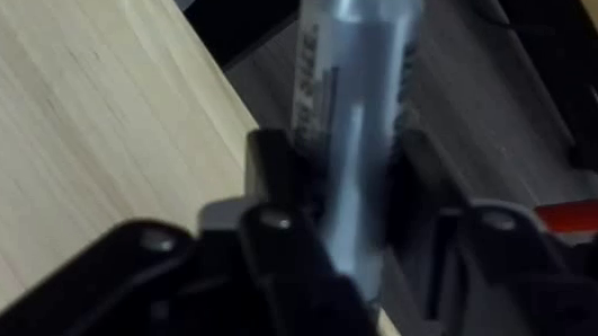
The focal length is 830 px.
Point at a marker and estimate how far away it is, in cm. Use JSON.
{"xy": [359, 16], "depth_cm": 14.4}
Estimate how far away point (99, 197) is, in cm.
31.0
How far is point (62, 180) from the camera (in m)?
0.306
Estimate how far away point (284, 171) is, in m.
0.149
